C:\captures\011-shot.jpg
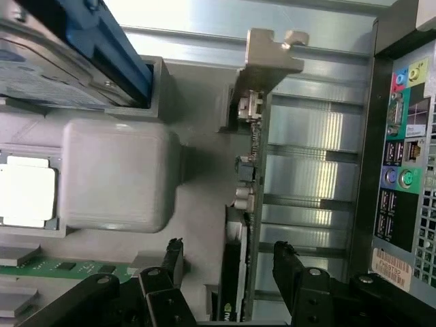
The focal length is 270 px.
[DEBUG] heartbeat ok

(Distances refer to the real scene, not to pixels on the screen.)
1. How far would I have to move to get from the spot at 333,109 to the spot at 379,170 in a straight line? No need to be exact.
Approx. 6 centimetres
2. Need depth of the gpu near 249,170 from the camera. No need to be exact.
Approx. 14 centimetres
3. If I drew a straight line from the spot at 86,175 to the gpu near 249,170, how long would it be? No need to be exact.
Approx. 8 centimetres
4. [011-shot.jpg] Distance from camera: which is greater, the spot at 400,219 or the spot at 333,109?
The spot at 333,109
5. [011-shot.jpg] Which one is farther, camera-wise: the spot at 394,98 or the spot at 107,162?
The spot at 394,98
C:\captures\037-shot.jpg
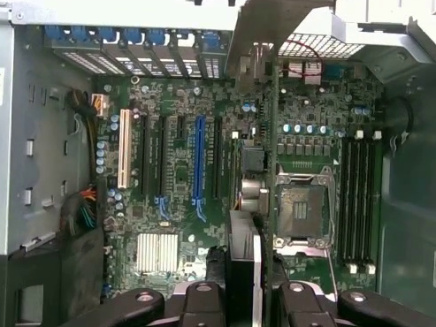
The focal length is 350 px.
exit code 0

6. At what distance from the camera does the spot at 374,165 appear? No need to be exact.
Approx. 39 centimetres
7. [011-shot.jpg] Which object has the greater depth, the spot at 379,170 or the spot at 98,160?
The spot at 379,170
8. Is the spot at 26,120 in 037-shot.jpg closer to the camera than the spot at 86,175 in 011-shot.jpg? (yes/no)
No
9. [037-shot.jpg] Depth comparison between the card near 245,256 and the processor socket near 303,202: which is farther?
The processor socket
